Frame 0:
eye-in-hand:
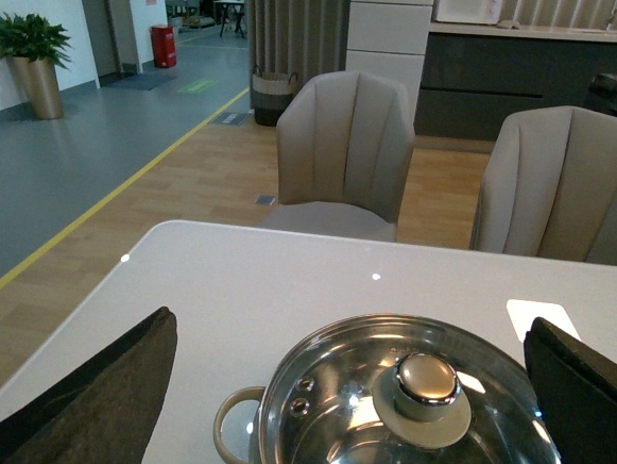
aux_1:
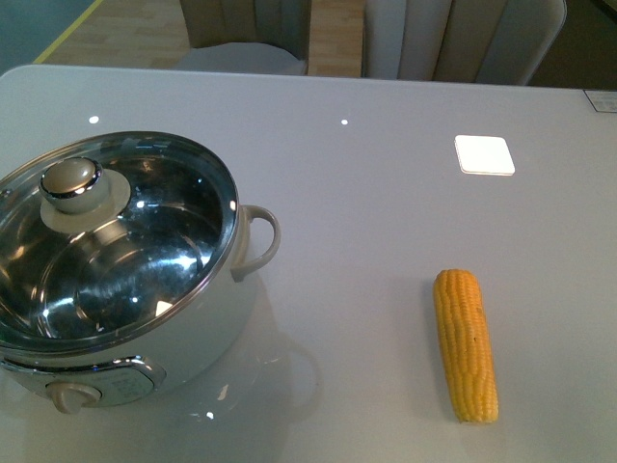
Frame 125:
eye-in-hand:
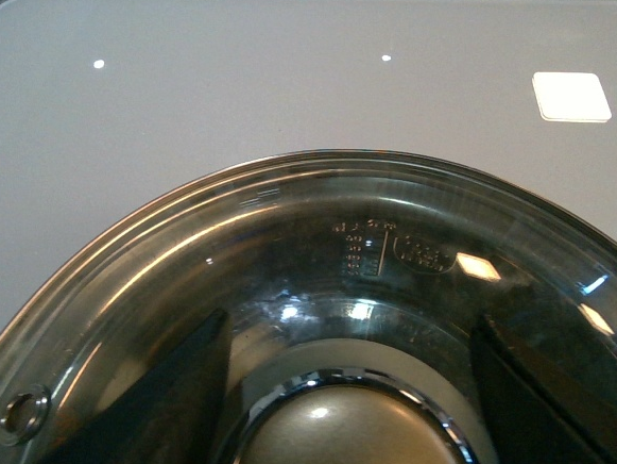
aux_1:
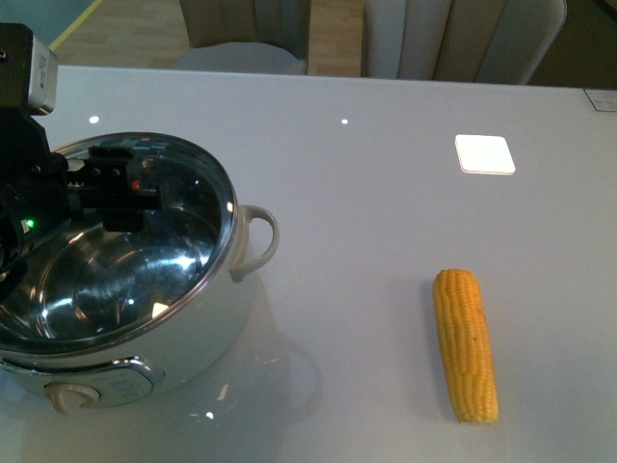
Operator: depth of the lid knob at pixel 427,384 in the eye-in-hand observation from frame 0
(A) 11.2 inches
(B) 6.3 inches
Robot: A
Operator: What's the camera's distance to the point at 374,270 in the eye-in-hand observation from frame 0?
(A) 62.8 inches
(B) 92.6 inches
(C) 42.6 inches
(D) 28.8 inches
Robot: D
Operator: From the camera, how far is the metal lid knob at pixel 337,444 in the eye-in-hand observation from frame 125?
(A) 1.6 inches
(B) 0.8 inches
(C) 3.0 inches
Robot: C
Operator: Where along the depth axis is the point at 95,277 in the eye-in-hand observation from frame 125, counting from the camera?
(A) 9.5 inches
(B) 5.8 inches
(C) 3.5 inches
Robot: B
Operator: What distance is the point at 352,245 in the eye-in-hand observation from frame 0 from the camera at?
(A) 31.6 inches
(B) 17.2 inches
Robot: A
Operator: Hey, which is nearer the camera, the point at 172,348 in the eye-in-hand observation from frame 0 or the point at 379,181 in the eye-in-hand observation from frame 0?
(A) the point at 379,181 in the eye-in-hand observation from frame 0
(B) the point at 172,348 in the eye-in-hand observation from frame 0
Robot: B
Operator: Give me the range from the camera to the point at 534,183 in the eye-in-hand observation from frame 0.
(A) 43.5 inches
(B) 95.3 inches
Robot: A
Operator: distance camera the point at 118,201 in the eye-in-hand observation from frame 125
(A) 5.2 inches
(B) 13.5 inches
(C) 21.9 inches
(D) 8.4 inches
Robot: B
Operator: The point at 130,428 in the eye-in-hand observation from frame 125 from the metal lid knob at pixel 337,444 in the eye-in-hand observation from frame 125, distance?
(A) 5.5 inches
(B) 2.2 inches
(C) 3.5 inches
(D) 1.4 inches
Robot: D
